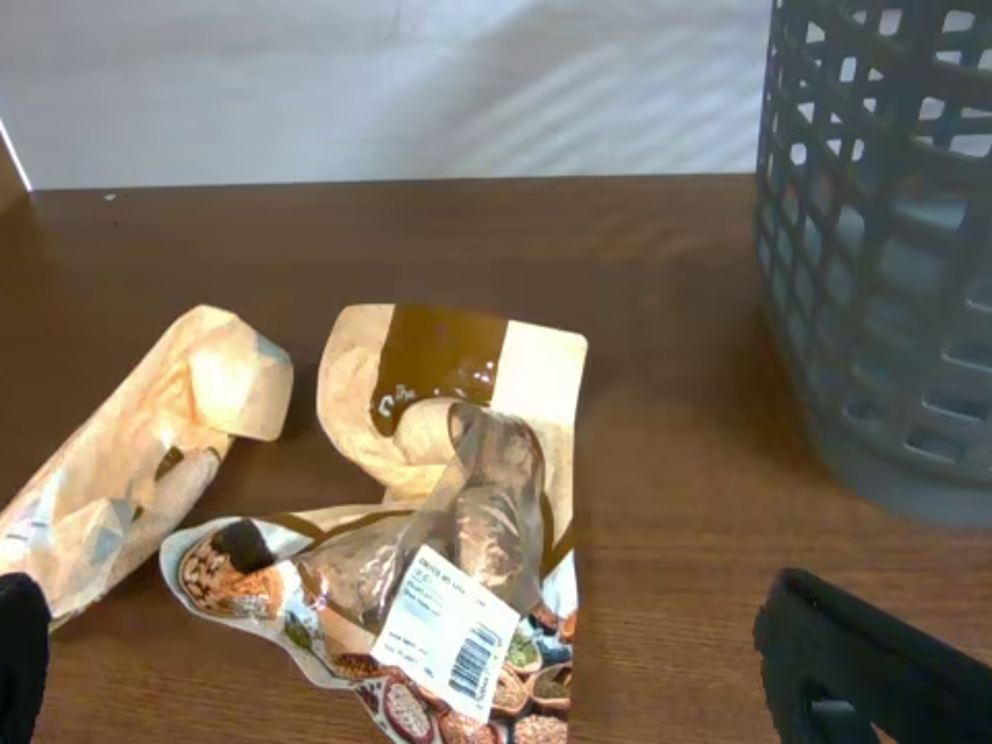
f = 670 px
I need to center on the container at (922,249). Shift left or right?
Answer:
Right, I think.
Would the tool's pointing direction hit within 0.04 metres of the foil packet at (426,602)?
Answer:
no
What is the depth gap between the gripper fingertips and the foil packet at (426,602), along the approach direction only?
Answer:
0.094 metres.
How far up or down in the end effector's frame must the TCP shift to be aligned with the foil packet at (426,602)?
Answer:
It's 0.093 metres down in the gripper's frame.
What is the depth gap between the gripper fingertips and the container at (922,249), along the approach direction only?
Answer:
That'd be 0.143 metres.
